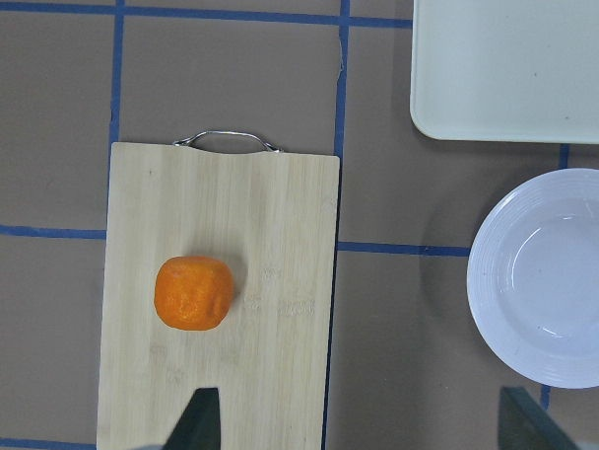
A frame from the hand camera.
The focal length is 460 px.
Left of the end effector or right of it, where's the white round plate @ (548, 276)?
Answer: Right.
Work out how far the gripper fingertips are from the bamboo cutting board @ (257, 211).
Answer: 34.8 centimeters.
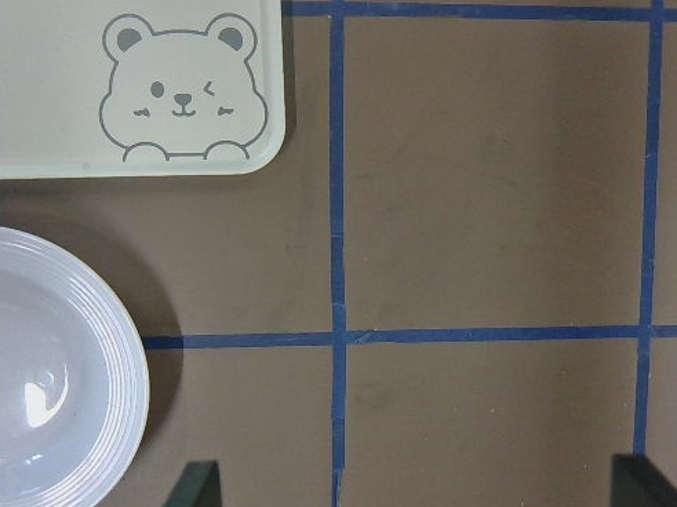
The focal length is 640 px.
Left of the end effector or right of it, where's the white round plate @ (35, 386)?
Answer: Left.
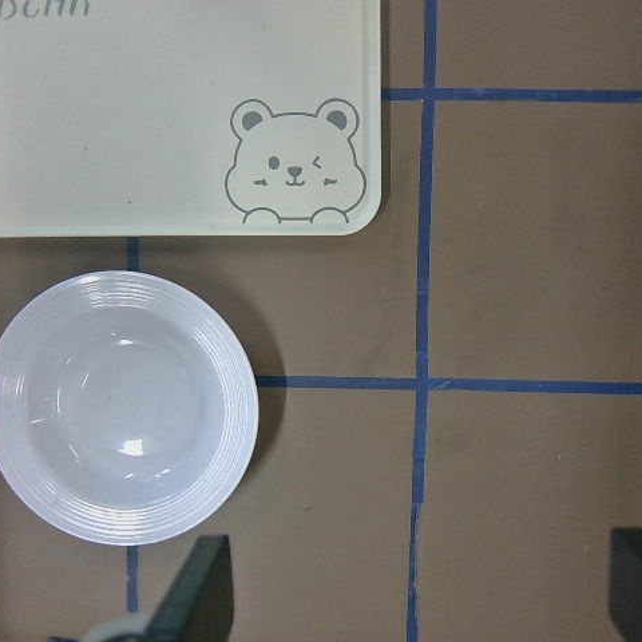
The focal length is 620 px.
Left of the end effector or right of it, where's the white round plate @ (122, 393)?
Answer: Left.
